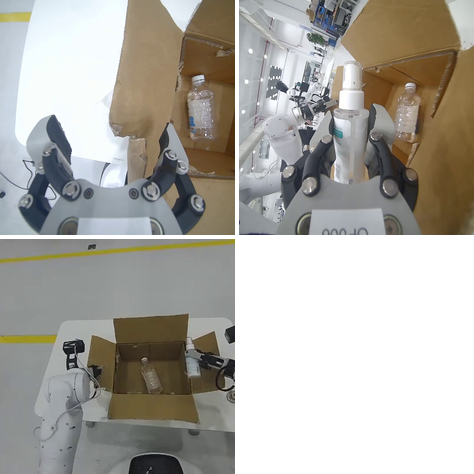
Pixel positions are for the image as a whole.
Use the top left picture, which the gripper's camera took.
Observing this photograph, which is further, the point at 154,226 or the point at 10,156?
the point at 10,156

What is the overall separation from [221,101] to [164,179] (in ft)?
1.340

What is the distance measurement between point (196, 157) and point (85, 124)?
336 mm

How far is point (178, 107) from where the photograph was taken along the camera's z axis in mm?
335

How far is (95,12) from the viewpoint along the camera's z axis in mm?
303

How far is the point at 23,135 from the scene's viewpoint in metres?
0.330

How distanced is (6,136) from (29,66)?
3.471 feet

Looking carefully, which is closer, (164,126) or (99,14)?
(164,126)

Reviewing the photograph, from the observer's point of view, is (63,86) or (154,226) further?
(63,86)

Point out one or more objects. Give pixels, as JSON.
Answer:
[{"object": "clear water bottle", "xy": [200, 109]}]

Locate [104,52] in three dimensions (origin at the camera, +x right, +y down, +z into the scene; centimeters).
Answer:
(-3.8, -19.5, 31.6)

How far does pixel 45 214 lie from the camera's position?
0.058 m

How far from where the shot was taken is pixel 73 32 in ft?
1.008

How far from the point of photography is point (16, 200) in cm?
97.7

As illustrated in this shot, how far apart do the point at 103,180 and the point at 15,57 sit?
4.145 ft

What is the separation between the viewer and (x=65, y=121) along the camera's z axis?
331 millimetres

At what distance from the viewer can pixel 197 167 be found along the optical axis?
238 mm

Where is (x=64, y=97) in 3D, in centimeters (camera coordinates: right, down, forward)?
(-16.6, -6.2, 32.4)
